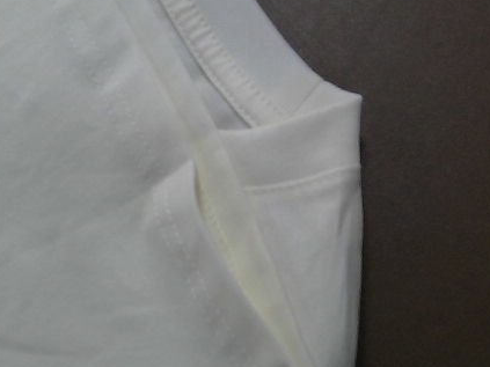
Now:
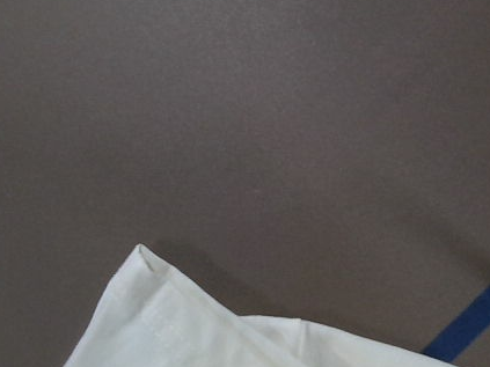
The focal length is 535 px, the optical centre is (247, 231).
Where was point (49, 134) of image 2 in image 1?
out of view
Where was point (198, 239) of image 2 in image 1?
out of view
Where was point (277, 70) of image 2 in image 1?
out of view
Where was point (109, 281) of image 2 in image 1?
out of view
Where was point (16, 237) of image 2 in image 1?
out of view
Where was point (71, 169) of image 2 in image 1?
out of view
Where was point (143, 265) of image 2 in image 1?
out of view
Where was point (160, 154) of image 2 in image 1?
out of view
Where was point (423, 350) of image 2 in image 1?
out of view
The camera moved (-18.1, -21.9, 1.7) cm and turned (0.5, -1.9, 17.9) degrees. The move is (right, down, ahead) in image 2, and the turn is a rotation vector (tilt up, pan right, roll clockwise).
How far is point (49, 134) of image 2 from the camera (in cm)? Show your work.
In image 1: out of view, so can't triangulate
Depth by eye ~ 21.8 cm
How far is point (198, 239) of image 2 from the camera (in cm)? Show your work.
In image 1: out of view, so can't triangulate
Depth by eye ~ 20.6 cm
